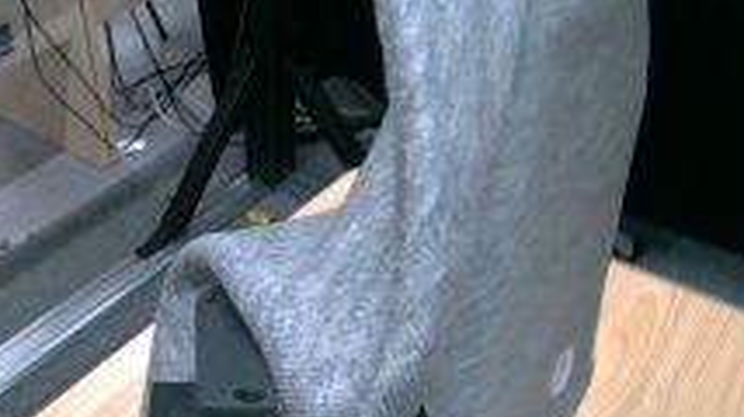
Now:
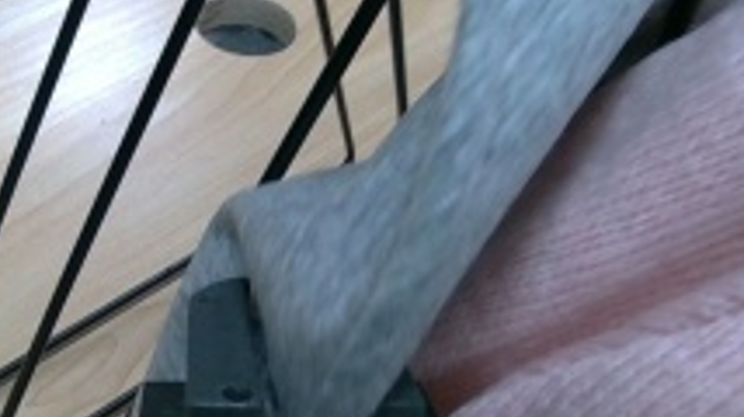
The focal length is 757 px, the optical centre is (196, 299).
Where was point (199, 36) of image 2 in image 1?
hidden
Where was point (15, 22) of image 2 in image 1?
out of view
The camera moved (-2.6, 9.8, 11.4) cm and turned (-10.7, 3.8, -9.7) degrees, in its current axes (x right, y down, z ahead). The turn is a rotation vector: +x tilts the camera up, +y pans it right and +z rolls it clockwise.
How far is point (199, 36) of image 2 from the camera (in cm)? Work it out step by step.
Match in image 1: hidden, so can't triangulate
Estimated depth: about 35.4 cm
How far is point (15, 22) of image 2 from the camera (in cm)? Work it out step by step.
Match in image 1: out of view, so can't triangulate
Estimated depth: about 35.0 cm
